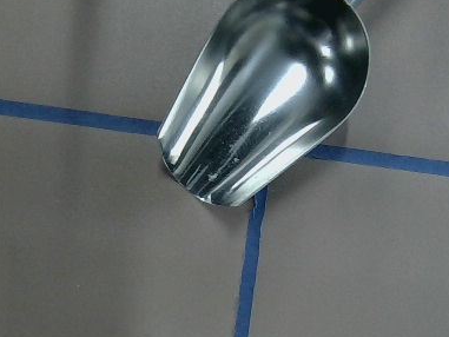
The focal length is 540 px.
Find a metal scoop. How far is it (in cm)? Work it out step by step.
Location: (278, 73)
Edges: (212, 34), (347, 114)
Span in the image = sqrt((347 - 212)^2 + (114 - 34)^2) = 157 px
Actual span: about 9.7 cm
Depth = focal length * actual span / span in the image = 540 * 9.7 / 157 = 33.4 cm
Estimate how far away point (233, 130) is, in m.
0.351
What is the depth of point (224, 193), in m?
0.356
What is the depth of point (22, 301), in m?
0.365
